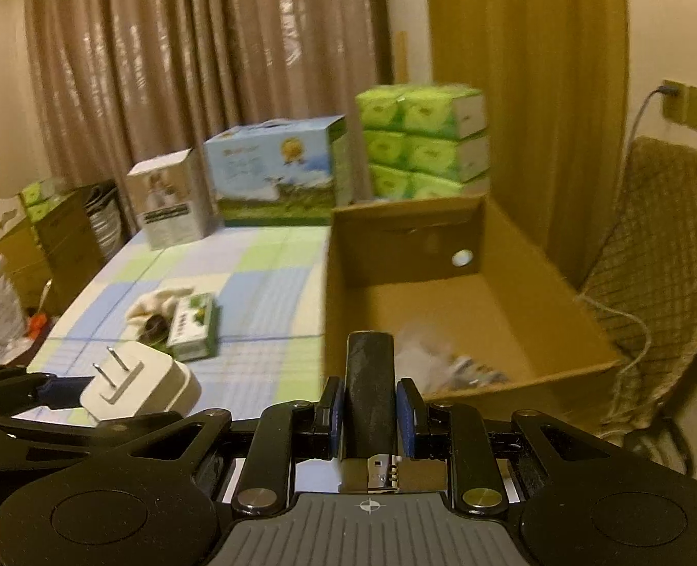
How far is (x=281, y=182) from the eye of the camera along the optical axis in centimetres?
73.2

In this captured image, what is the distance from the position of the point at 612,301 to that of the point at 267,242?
0.78 meters

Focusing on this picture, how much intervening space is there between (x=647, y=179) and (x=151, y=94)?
71.87 inches

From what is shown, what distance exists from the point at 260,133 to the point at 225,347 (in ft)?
1.42

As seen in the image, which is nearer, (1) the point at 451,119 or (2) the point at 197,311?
(2) the point at 197,311

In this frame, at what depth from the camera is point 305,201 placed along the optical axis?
0.74m

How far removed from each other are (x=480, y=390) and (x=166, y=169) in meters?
0.72

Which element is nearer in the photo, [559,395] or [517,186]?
[559,395]

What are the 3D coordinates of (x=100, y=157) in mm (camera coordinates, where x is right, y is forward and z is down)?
(-1247, 1565, -633)

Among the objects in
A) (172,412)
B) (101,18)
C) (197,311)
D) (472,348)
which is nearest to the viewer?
(172,412)

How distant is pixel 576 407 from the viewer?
0.771ft

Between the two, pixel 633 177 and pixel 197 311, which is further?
pixel 633 177

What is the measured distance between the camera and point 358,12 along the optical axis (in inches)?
49.63

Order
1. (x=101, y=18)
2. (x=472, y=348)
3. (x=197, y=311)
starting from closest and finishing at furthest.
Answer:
(x=472, y=348) < (x=197, y=311) < (x=101, y=18)

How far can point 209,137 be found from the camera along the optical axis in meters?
1.52

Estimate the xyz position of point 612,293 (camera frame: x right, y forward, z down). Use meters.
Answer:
(0.619, 0.754, 0.020)

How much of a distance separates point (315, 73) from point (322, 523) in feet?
5.33

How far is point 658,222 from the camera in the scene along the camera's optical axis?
1.936 ft

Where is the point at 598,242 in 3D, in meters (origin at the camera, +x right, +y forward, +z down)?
(0.684, 0.896, -0.118)

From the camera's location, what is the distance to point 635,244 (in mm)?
668

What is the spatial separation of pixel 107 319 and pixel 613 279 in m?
1.06

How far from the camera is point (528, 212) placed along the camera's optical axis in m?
0.85

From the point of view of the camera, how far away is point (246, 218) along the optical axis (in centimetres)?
79.8
